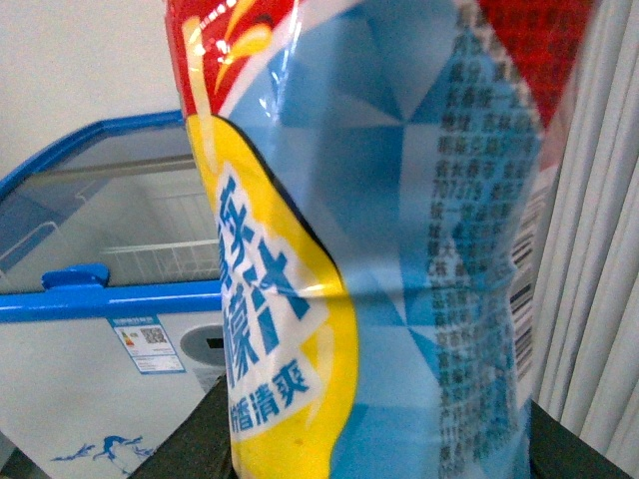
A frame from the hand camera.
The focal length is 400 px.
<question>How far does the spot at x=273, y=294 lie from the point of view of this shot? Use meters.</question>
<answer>It's roughly 0.060 meters from the lens.</answer>
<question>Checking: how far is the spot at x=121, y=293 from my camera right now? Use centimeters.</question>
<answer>49.6 centimeters from the camera.</answer>
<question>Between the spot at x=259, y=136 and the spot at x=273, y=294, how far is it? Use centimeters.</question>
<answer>Estimated: 2.3 centimeters.</answer>
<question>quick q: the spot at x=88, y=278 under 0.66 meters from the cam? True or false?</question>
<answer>True</answer>
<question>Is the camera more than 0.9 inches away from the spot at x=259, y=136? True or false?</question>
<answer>True</answer>
